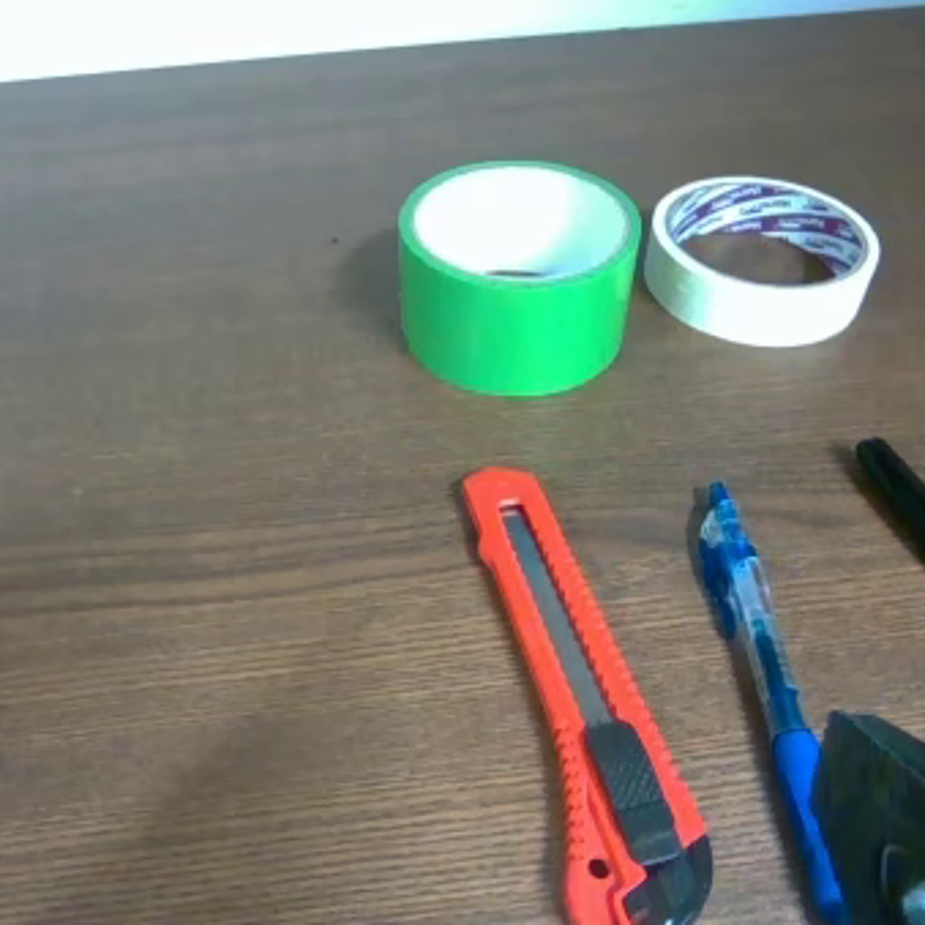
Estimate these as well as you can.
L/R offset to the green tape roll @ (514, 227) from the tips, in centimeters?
Right: 4.6 cm
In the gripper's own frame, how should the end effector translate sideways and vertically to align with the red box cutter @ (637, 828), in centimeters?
Right: 5.5 cm, down: 9.9 cm
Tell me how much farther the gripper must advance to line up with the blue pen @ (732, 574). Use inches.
6.0 in
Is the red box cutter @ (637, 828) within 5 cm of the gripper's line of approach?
No
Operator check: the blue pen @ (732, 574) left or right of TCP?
Right
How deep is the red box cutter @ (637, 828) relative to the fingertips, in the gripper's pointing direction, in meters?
0.078 m
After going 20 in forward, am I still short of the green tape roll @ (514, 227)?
No
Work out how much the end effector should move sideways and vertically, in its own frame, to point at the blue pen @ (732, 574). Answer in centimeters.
Right: 9.8 cm, down: 7.8 cm
